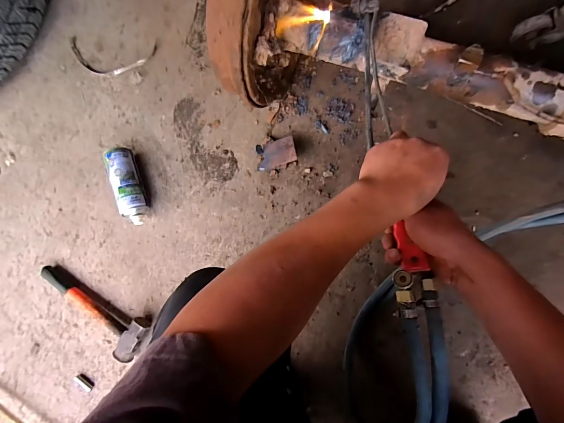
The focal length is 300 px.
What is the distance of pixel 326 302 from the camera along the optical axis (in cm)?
65.6

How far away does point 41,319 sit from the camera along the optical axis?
75.9 cm

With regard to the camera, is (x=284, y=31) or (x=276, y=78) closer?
(x=284, y=31)

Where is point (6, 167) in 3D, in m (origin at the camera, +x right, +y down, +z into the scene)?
(-0.733, -0.117, 0.808)

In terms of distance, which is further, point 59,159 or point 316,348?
point 59,159

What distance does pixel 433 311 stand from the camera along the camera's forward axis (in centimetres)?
35.7

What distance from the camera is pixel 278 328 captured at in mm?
258

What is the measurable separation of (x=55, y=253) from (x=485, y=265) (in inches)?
35.93

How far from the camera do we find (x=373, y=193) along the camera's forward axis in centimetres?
30.6

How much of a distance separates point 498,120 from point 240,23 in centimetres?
55.8

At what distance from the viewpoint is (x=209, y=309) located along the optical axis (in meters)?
0.244

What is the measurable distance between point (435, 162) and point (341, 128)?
1.301 feet

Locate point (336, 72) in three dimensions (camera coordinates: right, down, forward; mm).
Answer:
(128, -327, 710)

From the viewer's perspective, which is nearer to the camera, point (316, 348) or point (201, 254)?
point (316, 348)

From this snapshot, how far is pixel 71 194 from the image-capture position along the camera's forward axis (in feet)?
2.567

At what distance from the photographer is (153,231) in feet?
2.422

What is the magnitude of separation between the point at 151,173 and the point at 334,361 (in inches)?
24.24

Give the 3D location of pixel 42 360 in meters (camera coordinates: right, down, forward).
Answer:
(-0.589, 0.368, 0.743)

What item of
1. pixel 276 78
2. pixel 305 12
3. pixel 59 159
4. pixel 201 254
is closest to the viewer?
pixel 305 12

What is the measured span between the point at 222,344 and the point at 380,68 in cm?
51.0

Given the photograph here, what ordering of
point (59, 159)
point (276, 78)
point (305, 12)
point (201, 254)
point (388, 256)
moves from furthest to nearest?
point (59, 159) > point (201, 254) > point (276, 78) > point (305, 12) > point (388, 256)

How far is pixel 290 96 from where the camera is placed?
28.23 inches

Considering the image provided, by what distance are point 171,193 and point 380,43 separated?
55.0 cm
